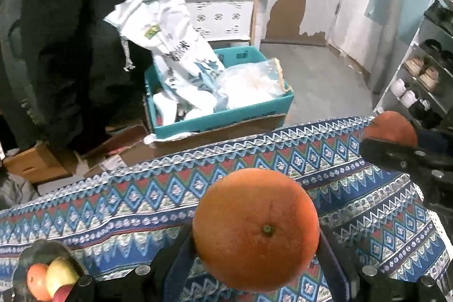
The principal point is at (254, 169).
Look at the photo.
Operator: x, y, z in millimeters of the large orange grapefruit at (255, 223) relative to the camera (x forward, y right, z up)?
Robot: (86, 0, -21)
